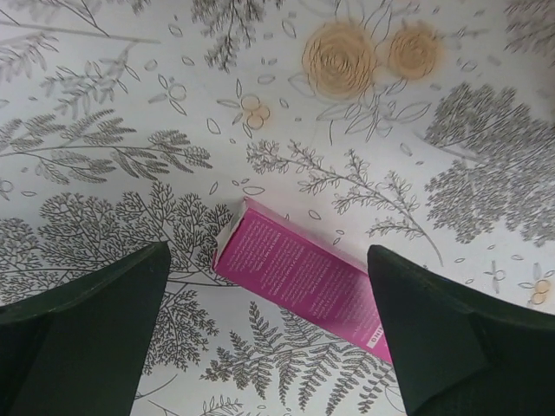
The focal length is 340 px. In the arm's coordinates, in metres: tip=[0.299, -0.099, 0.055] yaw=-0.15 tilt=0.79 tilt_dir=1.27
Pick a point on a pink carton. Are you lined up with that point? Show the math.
Pink carton: pixel (266, 255)
Where the gripper would land if it went straight down: (267, 252)
Gap right in the picture ≈ -0.001 m
Gap up in the picture ≈ -0.001 m
Picture right, in the arm's axes = (cos(yaw), sin(yaw)) = (cos(-0.15), sin(-0.15)) = (0.989, -0.149)
Picture up, in the arm's axes = (-sin(yaw), cos(yaw)) = (0.149, 0.989)
Move = gap right · picture right + gap up · picture up = -0.001 · (0.989, -0.149) + (-0.001) · (0.149, 0.989) = (-0.001, -0.001) m
New position = tip + move = (0.299, -0.099) + (-0.001, -0.001) = (0.298, -0.100) m
Length of the move = √((-0.001)² + (-0.001)²) = 0.001 m
Lined up (within 0.02 m)? 0.001 < 0.02, so yes
